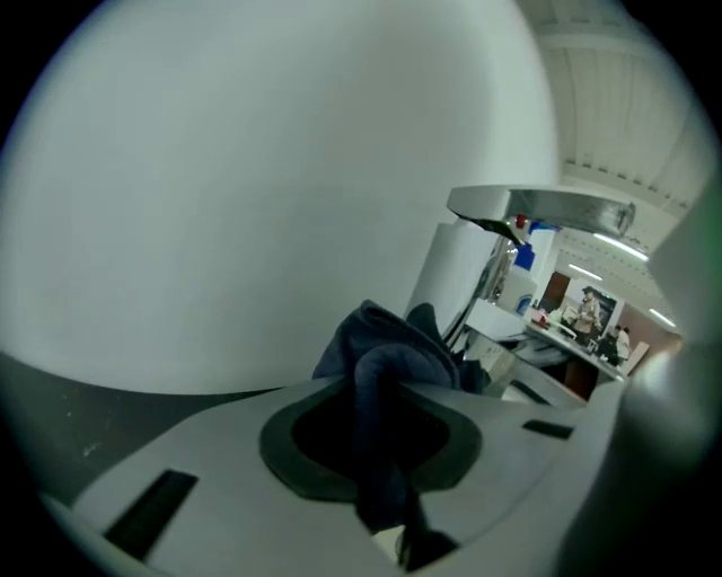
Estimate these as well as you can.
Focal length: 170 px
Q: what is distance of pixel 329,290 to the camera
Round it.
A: I'd say 5 in.
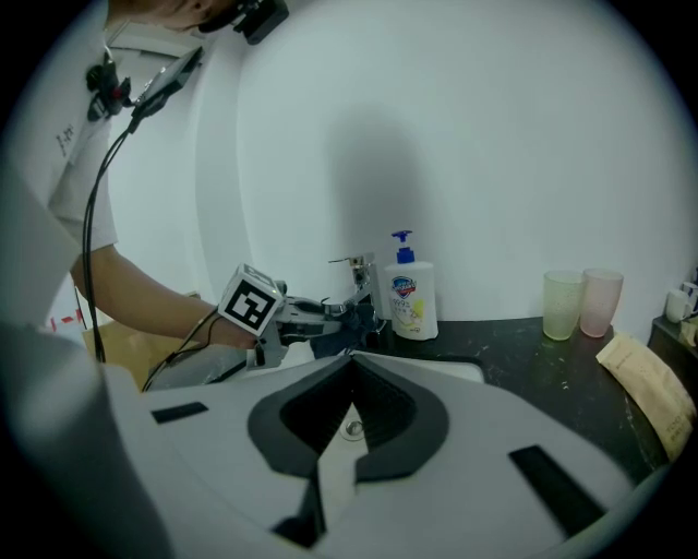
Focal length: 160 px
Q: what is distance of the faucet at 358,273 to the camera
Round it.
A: I'd say 13 in.
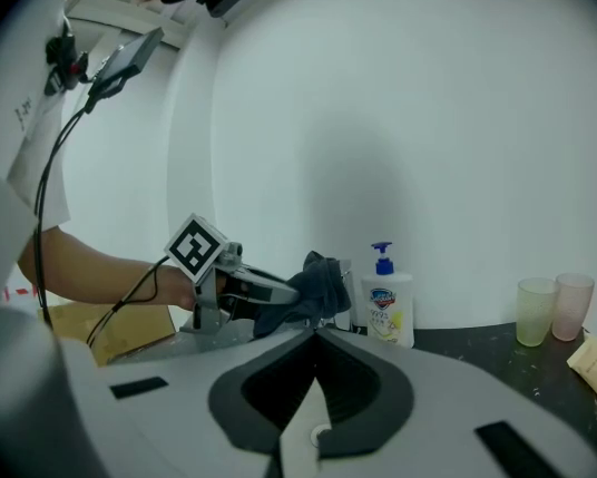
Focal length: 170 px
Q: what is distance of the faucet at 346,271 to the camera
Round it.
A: I'd say 13 in.
